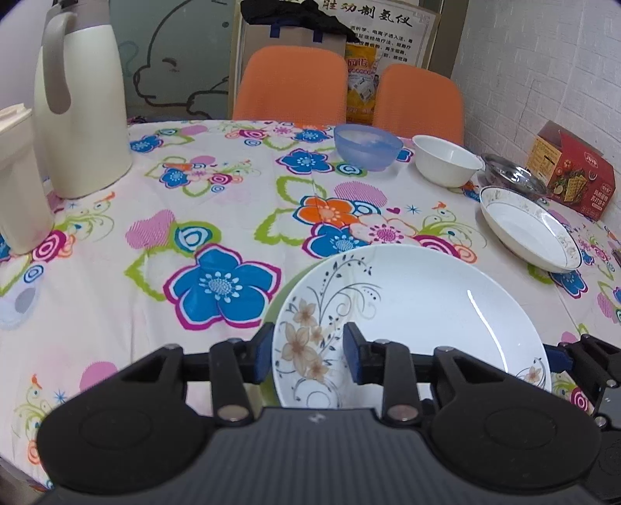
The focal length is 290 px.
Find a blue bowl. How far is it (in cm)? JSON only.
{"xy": [367, 148], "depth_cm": 34.9}
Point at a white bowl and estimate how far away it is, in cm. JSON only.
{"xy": [443, 162], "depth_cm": 35.1}
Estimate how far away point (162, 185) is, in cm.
29.6
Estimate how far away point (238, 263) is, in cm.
22.5
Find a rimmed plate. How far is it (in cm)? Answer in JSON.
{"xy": [524, 227], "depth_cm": 35.3}
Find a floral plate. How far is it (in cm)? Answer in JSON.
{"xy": [417, 297], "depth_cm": 19.5}
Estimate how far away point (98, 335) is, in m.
0.152
